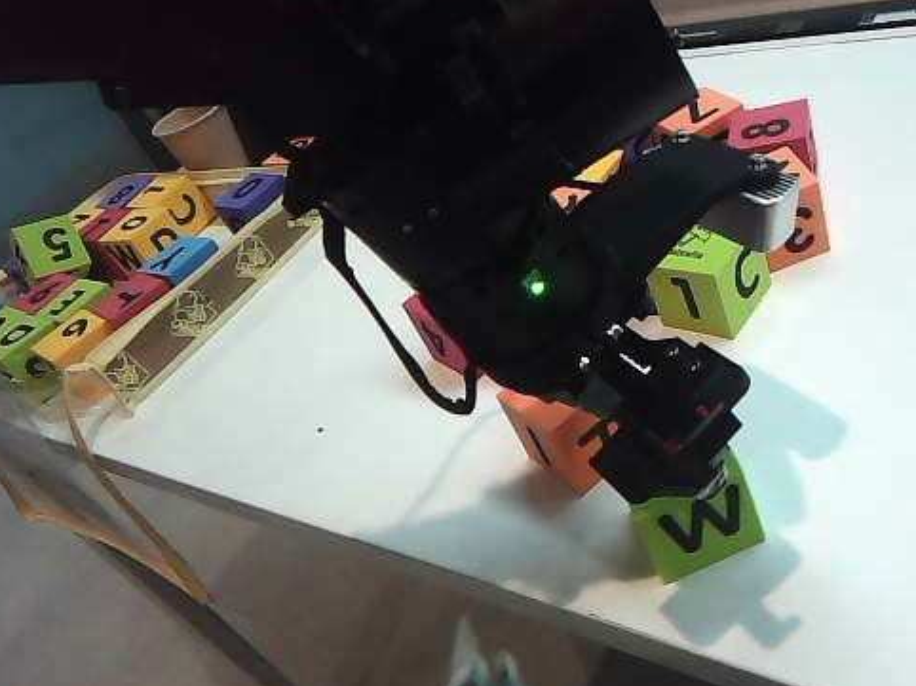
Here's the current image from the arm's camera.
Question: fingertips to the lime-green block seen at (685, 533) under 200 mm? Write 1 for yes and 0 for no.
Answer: 0

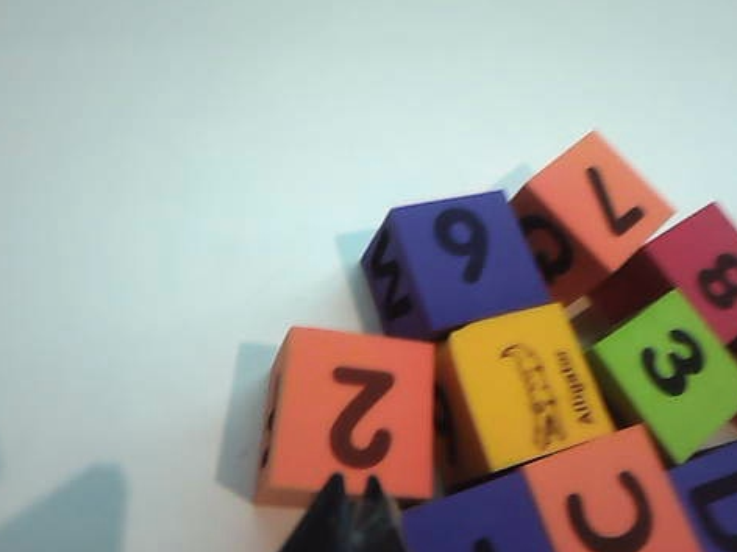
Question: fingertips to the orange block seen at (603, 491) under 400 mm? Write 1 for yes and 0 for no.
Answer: 1

